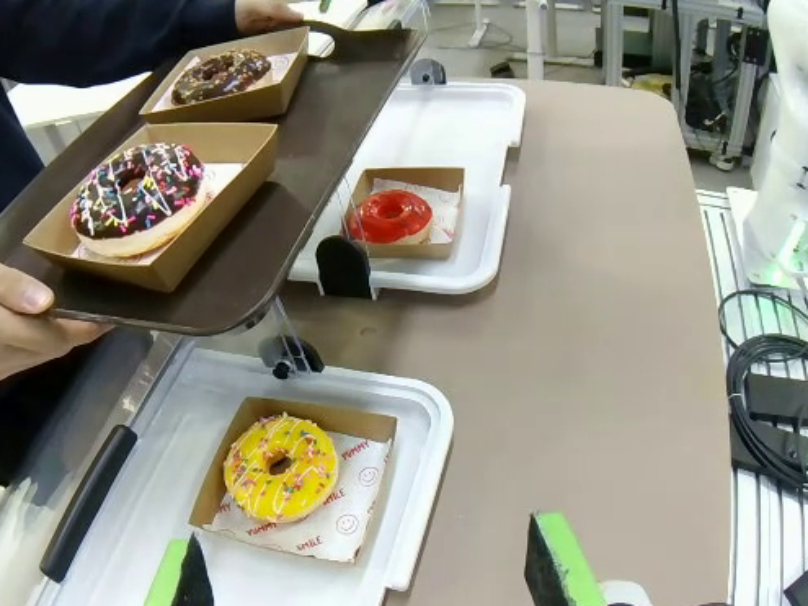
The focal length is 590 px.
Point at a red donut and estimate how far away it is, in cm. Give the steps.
Location: (394, 218)
Edge pixels: (359, 216), (431, 216)
Size in pixels = 431 − 359 = 72 px
True size ≈ 8.0 cm
Depth = focal length × true size ÷ size in pixels = 590 × 8.0 ÷ 72 = 65.6 cm
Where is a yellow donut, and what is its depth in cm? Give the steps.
Location: (281, 464)
Edge pixels: (242, 508), (320, 430)
Size in pixels = √((320 − 242)² + (508 − 430)²) = 110 px
True size ≈ 9.0 cm
Depth = focal length × true size ÷ size in pixels = 590 × 9.0 ÷ 110 = 48.3 cm
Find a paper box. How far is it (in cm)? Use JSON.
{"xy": [266, 100], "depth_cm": 43.8}
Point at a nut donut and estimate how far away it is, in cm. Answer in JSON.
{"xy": [227, 72], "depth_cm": 46.6}
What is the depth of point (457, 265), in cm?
60.7
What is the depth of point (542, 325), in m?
0.555
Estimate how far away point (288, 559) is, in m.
0.446
